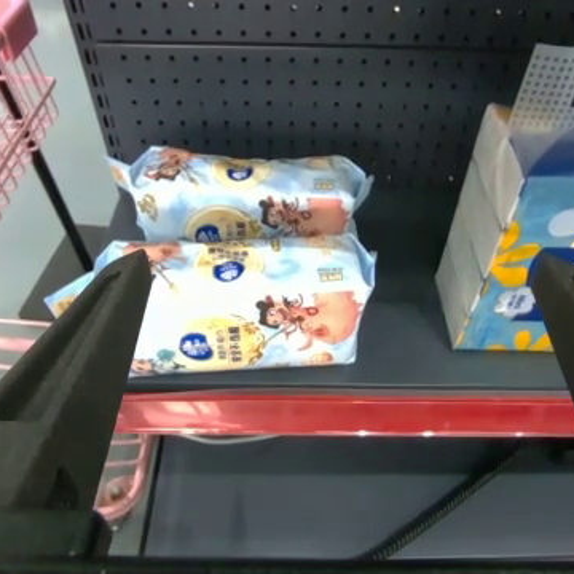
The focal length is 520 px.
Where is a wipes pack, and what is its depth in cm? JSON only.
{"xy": [257, 300], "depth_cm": 39.9}
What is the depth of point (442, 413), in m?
0.470
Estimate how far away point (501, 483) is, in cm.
82.1
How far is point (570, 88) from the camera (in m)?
0.349
